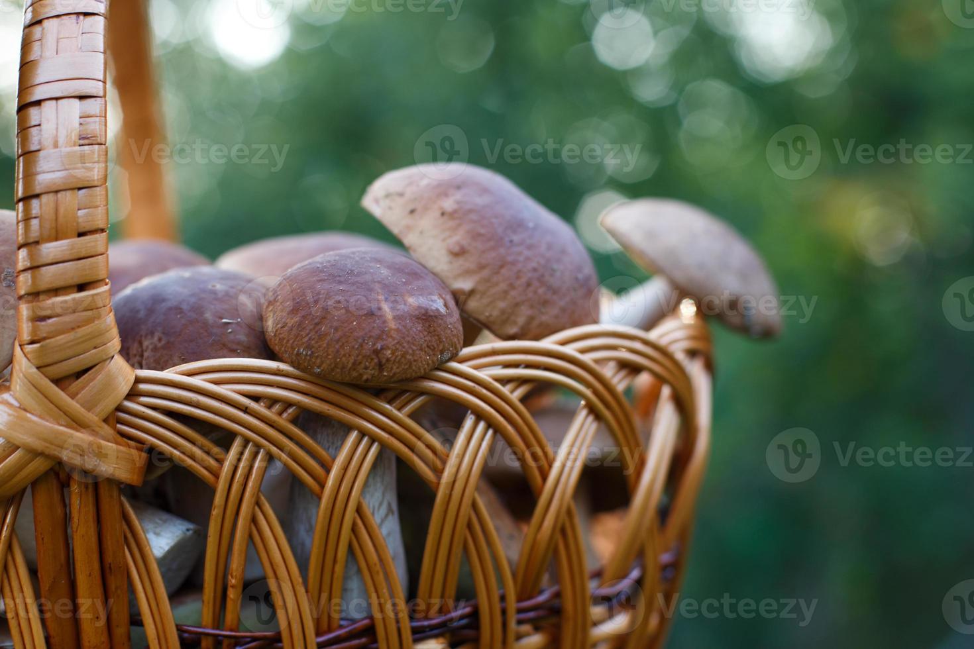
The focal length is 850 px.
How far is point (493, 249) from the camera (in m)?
0.346
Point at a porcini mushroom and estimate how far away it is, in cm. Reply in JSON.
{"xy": [358, 348], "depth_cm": 27.7}
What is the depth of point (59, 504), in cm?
26.7
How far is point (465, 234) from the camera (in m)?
0.347
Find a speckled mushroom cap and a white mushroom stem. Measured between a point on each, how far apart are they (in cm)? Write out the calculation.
Speckled mushroom cap: pixel (489, 248), depth: about 34.5 cm
White mushroom stem: pixel (372, 500), depth: about 31.9 cm
Offset across the image: about 10.6 cm
Depth offset = 34.5 - 31.9 = 2.6 cm
Straight-line distance = sqrt(offset across the image^2 + depth offset^2) = sqrt(10.6^2 + 2.6^2) = 10.9 cm
